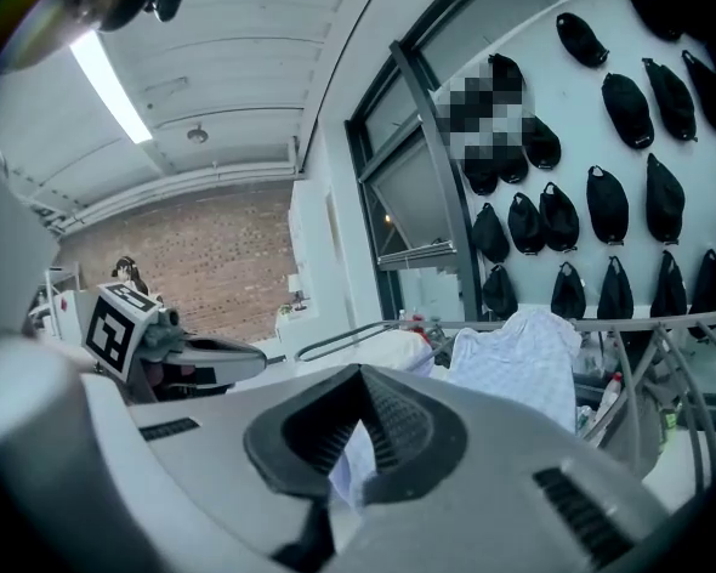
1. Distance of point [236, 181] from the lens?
196.9cm, roughly.
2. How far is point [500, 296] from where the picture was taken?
71.0cm or so.
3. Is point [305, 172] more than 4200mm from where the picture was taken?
No.
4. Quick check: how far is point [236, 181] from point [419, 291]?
approx 261.1cm
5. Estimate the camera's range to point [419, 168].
Roughly 109.5cm from the viewpoint.
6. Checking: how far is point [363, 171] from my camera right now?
Point [363, 171] sits about 144.0cm away.
